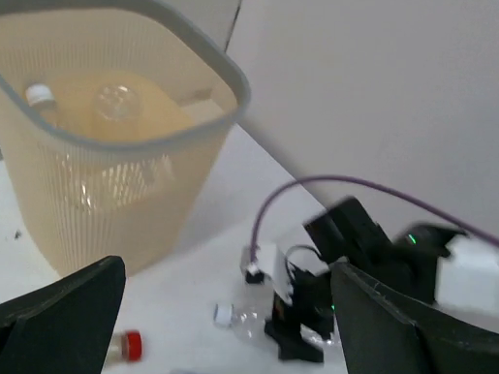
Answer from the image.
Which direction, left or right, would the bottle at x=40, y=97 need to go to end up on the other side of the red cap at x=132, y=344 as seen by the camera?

right

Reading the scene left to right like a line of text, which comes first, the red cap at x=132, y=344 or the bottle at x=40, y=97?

the bottle

